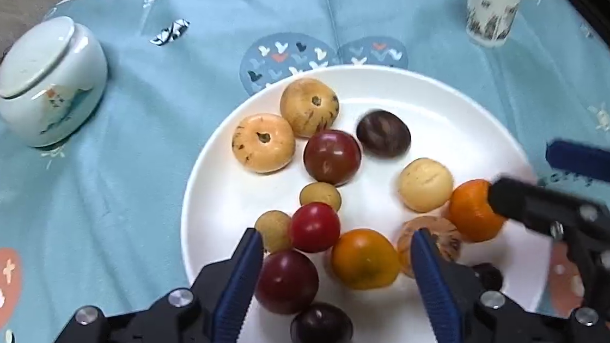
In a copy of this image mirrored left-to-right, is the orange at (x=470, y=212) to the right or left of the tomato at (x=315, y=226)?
left
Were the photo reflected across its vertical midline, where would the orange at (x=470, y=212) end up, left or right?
left
